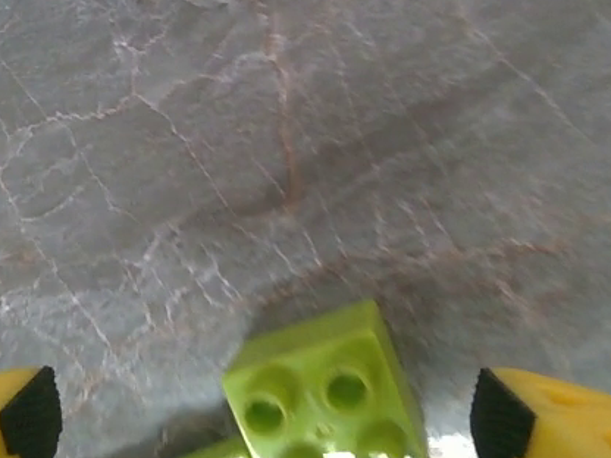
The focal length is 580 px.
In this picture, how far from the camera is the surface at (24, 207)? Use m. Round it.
0.13 m
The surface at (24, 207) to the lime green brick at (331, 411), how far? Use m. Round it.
0.08 m
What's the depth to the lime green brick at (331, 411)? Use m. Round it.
0.11 m
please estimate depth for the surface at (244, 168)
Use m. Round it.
0.12 m
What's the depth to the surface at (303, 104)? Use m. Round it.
0.12 m
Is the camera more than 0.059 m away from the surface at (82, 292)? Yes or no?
Yes
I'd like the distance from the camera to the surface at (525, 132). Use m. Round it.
0.12 m
